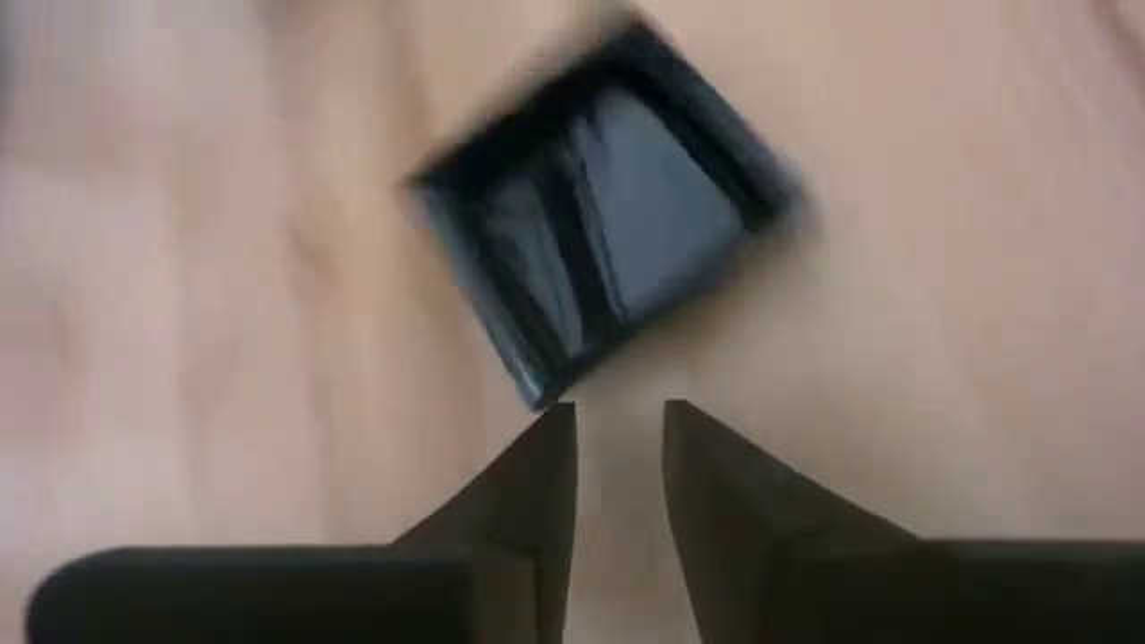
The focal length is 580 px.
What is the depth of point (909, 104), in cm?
10.9
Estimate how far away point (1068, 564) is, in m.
0.035
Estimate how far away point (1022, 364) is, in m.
0.096
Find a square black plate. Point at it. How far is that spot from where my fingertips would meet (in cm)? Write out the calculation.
Where the fingertips would meet: at (625, 427), depth ≈ 10.9 cm
Square black plate: at (594, 203), depth ≈ 12.0 cm
Forward = object depth − fingertip depth = 12.0 − 10.9 = 1.1 cm
Right of the fingertips ≈ -0.5 cm
Down from the fingertips ≈ -4.4 cm
Straight-line distance = √(forward² + right² + down²) = √(1.1² + (-0.5)² + (-4.4)²) = 4.6 cm
